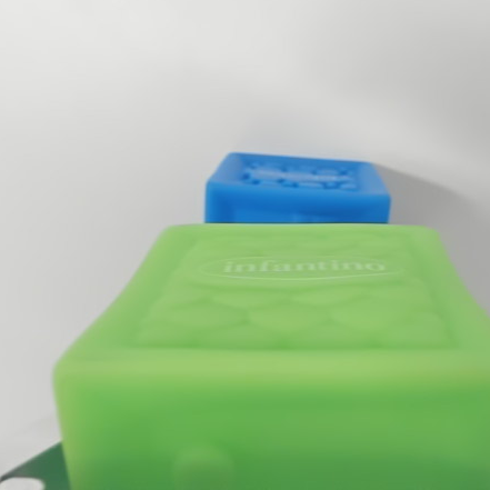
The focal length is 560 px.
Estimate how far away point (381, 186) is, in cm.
17.4
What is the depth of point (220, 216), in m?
0.162
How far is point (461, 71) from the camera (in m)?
0.198
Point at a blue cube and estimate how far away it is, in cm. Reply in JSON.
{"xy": [252, 189], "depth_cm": 16.1}
